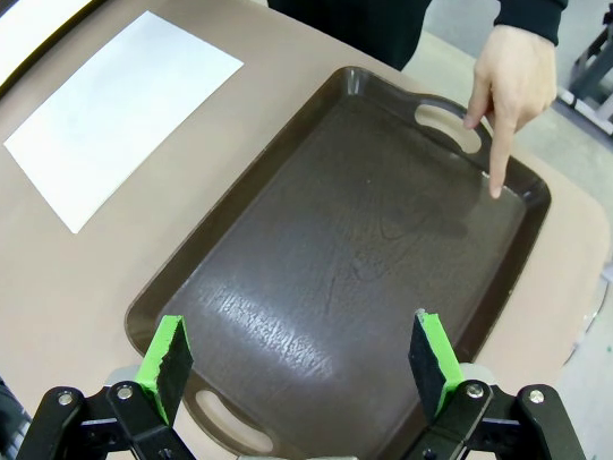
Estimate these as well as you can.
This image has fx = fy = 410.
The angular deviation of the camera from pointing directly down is 19 deg.
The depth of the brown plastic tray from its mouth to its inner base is 0.017 m.
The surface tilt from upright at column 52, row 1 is 89 deg.
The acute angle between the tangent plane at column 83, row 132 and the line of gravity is 89 deg.
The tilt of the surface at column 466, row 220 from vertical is 89 deg.
